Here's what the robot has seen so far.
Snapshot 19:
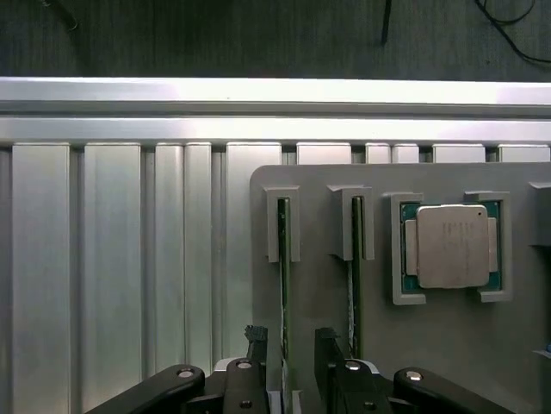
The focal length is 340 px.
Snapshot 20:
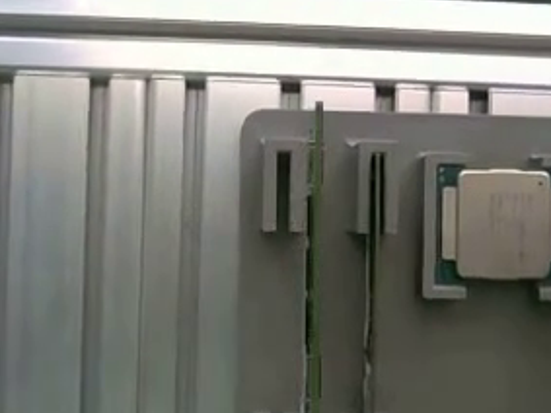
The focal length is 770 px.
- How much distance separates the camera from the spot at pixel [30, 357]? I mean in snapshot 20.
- 316 millimeters.
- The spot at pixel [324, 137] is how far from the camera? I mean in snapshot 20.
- 312 millimeters.
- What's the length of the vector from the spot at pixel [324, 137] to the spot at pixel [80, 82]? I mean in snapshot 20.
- 103 millimeters.
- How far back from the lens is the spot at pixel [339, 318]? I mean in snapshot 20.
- 311 millimeters.
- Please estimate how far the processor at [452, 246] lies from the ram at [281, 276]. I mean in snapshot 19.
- 90 millimeters.
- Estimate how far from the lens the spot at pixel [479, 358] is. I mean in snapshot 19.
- 188 millimeters.
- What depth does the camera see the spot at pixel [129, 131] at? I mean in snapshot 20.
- 320 millimeters.
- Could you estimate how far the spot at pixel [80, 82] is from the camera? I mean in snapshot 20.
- 319 millimeters.
